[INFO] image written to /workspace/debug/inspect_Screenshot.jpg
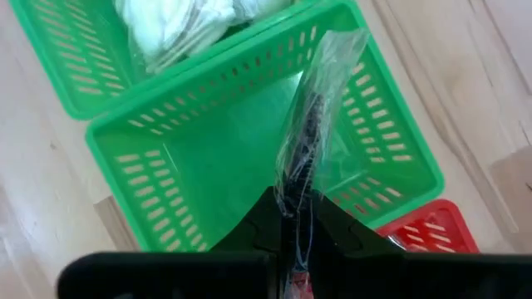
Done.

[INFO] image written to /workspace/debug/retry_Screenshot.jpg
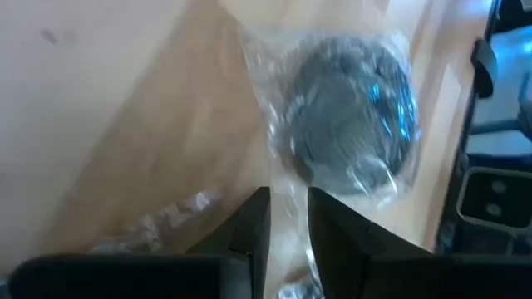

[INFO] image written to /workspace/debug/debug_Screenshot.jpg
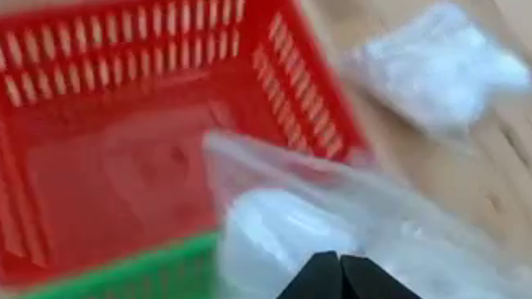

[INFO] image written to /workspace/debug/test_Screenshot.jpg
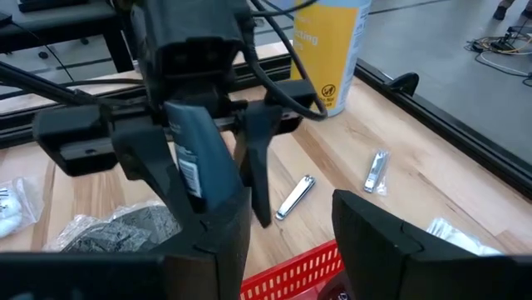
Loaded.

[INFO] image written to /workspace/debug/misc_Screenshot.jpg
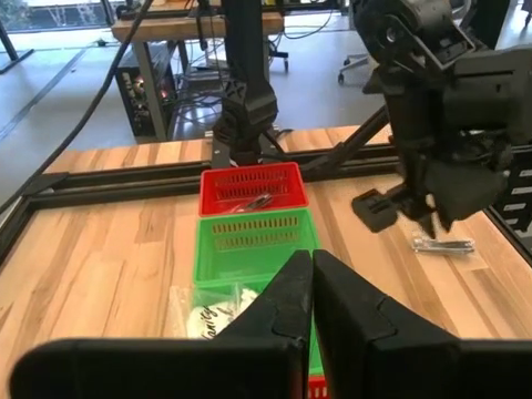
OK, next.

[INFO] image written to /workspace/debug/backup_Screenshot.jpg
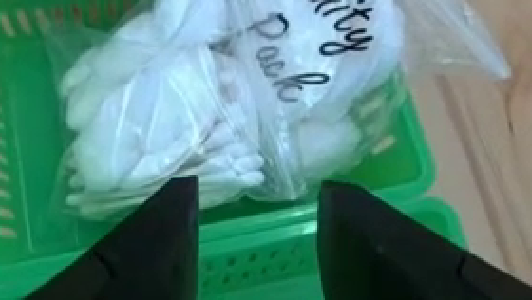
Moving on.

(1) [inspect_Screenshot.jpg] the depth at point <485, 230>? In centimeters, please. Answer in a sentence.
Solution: Point <485, 230> sits 19.3cm from the camera.
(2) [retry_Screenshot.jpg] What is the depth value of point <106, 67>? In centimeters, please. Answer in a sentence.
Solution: The depth of point <106, 67> is 7.5cm.
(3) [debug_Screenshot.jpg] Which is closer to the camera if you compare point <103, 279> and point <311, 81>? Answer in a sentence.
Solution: Weighing point <103, 279> against point <311, 81> for camera distance, the nearer is point <103, 279>.
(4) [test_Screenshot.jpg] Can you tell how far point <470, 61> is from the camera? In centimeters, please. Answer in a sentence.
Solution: Looking through the camera, point <470, 61> is about 251.3cm away.
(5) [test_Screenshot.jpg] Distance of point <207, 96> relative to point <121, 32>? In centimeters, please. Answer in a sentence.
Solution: Going straight from point <121, 32> to point <207, 96> covers 74.5cm.
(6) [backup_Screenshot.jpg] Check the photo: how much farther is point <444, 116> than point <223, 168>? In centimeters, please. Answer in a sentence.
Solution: The offset in depth of point <444, 116> relative to point <223, 168> is 8.1cm.
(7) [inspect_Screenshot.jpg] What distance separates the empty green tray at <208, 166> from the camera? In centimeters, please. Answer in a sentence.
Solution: Judging by eye, the empty green tray at <208, 166> is 19.0cm from the camera.
